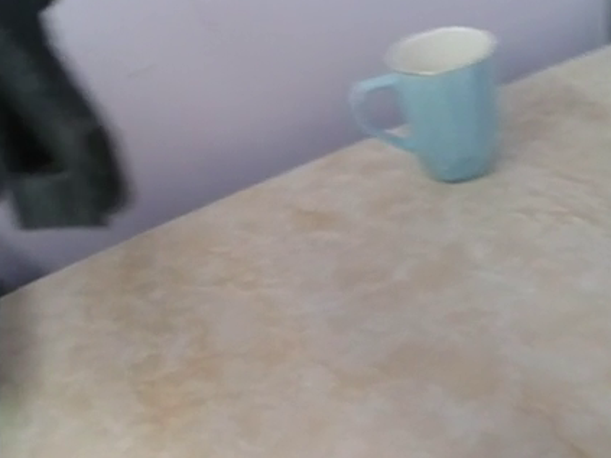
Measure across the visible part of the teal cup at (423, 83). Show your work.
True size ≈ 11.3 cm
Edges: (423, 32), (423, 166)
Size in the image = 166 − 32 = 134 px
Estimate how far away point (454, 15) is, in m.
0.706
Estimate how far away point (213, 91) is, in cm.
68.1
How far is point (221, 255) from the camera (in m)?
0.628
